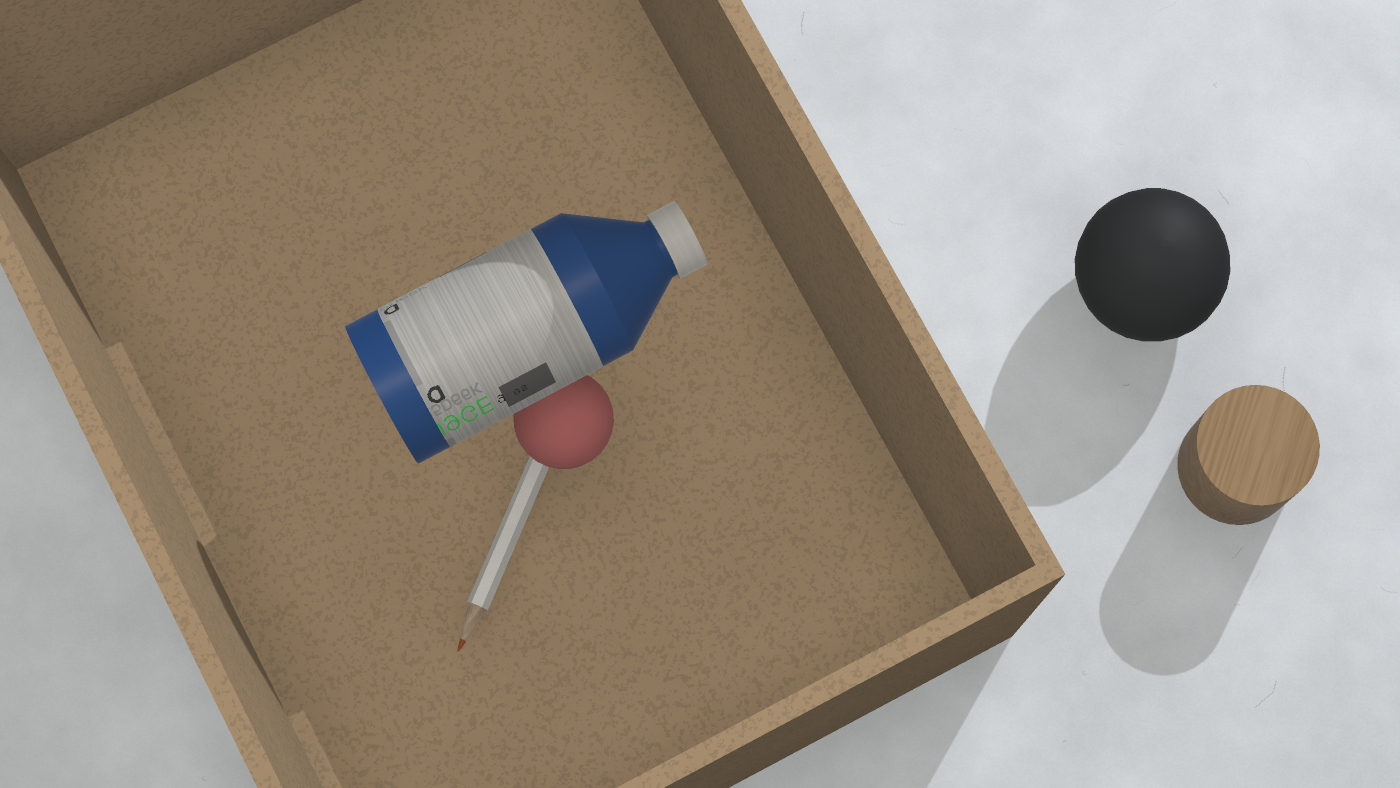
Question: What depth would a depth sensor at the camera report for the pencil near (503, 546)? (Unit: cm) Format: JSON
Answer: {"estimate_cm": 117.6}

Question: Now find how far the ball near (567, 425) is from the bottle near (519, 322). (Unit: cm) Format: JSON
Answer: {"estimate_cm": 6.2}

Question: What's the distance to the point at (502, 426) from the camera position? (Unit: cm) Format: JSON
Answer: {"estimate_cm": 119.7}

